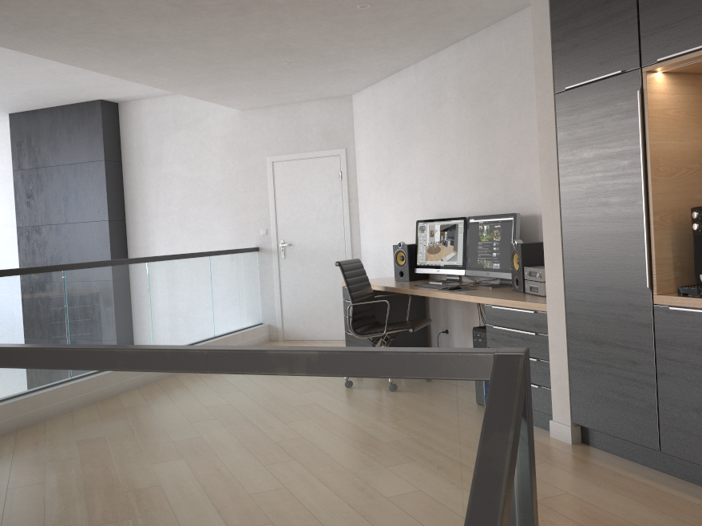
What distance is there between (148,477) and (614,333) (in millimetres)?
2647

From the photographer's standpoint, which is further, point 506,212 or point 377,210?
point 377,210

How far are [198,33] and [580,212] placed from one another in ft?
9.75

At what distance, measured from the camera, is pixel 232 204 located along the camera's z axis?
830 cm

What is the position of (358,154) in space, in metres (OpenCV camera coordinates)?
(0.08, -1.18, 7.64)

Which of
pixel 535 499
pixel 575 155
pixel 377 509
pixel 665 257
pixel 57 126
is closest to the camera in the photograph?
pixel 535 499

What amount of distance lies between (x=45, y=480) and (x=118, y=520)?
0.72 ft

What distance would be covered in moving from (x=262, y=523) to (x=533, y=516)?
0.55 m

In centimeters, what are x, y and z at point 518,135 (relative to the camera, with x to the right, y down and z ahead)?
(120, -92, 507)

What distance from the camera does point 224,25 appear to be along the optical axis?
4853 mm

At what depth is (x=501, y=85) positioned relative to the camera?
5.20 meters

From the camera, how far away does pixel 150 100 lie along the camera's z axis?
28.3 ft

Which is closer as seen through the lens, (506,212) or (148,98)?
(506,212)

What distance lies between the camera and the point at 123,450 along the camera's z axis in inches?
62.1

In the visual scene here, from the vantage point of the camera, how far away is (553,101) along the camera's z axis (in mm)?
3815

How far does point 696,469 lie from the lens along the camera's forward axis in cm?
321

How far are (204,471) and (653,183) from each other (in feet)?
8.44

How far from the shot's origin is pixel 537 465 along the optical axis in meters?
3.58

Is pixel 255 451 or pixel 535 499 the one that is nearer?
pixel 535 499

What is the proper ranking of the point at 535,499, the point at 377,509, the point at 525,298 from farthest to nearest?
the point at 525,298
the point at 377,509
the point at 535,499

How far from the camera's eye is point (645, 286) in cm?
333

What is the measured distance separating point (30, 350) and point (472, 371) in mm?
1026

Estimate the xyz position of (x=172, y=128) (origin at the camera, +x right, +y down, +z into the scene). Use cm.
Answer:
(-217, -163, 855)
